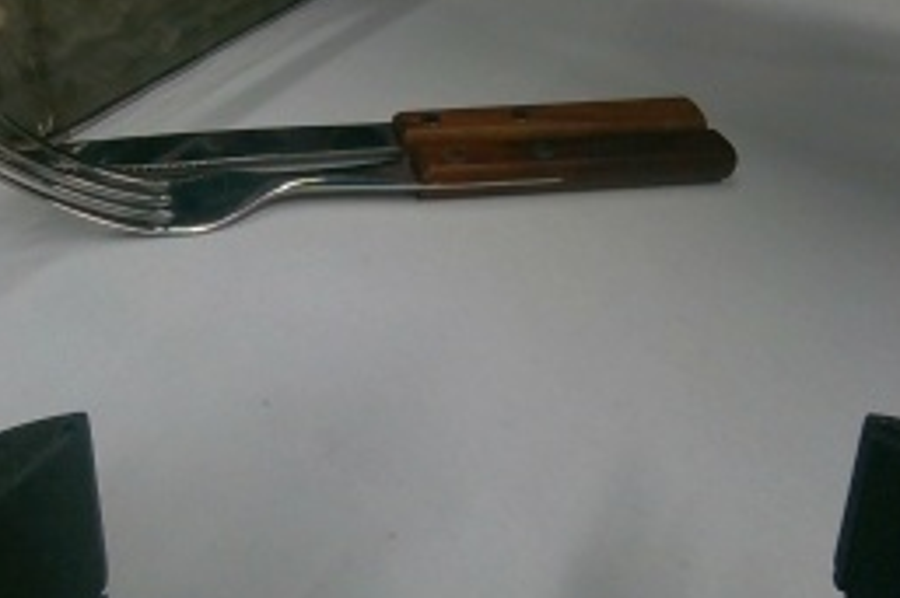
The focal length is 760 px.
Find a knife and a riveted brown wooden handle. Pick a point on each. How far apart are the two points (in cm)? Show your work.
Knife: at (292, 148), depth ≈ 21.2 cm
Riveted brown wooden handle: at (464, 169), depth ≈ 20.7 cm
Gap in the image plane ≈ 4.8 cm
Depth gap = 21.2 - 20.7 = 0.5 cm
Distance = √(gap in the image plane² + depth gap²) = √(4.8² + 0.5²) = 4.8 cm
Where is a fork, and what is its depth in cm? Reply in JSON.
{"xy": [155, 204], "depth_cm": 19.3}
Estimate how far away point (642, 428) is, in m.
0.170
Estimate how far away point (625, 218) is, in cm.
21.7
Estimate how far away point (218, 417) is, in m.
0.159
